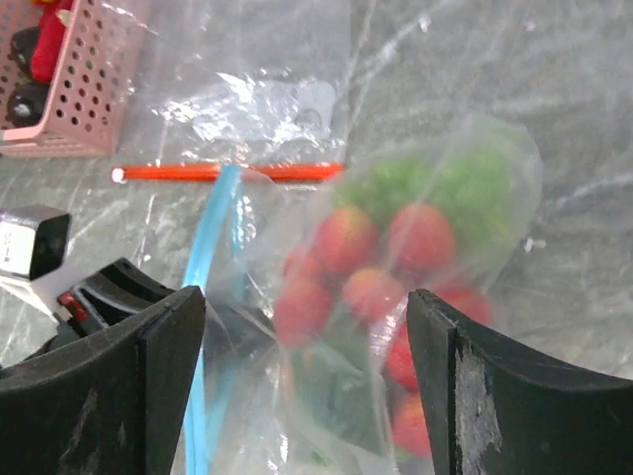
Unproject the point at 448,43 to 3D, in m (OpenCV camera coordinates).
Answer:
(0.098, -0.144, 0.323)

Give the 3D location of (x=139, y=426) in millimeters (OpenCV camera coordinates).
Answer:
(-36, 39, 89)

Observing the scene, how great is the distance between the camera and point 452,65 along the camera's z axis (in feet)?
1.044

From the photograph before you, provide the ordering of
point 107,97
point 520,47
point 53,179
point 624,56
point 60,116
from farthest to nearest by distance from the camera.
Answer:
point 53,179 > point 107,97 > point 60,116 > point 520,47 > point 624,56

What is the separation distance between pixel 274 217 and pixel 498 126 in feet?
0.586

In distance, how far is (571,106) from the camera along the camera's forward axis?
10.83 inches

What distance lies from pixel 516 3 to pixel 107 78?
0.386 metres

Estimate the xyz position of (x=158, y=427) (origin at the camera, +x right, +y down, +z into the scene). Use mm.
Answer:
(-36, 43, 99)

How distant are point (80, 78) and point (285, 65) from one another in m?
0.204

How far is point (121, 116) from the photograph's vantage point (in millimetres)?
473

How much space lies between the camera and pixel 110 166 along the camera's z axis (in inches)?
18.57

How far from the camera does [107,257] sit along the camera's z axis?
0.443 meters

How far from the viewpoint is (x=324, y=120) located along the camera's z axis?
0.358m

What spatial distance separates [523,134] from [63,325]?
1.048 feet

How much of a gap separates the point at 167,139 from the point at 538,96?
0.334 meters

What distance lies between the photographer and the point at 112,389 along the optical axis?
0.078m

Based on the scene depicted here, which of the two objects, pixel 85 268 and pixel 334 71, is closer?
pixel 334 71

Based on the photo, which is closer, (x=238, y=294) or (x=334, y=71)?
(x=238, y=294)

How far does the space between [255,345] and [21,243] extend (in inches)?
6.42

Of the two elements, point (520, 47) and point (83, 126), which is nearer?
point (520, 47)

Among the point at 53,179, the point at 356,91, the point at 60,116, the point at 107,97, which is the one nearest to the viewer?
the point at 356,91

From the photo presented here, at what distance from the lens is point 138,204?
0.439 meters

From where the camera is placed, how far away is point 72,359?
0.073 meters
